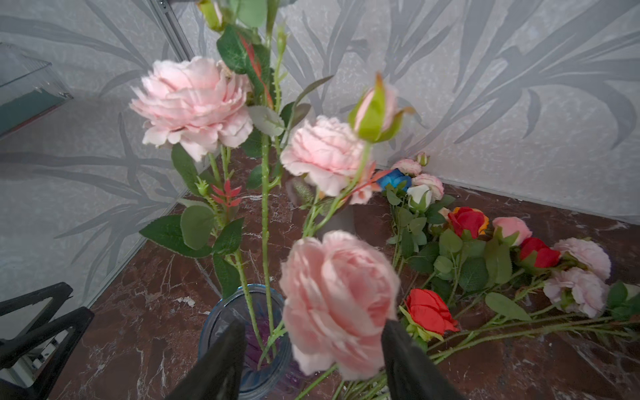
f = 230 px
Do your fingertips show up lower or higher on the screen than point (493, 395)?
higher
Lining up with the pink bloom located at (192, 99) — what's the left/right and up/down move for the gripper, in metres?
left by 0.072 metres / up by 0.078 metres
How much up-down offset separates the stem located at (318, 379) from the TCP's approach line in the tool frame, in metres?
down by 0.326 metres
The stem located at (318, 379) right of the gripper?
yes
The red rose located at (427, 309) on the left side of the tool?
no
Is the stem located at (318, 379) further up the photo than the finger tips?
no
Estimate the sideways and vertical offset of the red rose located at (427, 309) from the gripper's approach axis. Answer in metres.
right by 0.190 metres / down by 0.219 metres
